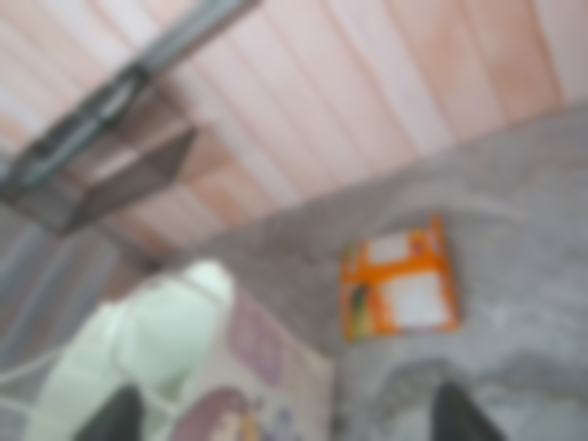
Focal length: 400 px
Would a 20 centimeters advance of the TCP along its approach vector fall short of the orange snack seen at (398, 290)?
Yes

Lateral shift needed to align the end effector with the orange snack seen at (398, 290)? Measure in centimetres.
Roughly 13.2 centimeters to the right for the orange snack seen at (398, 290).

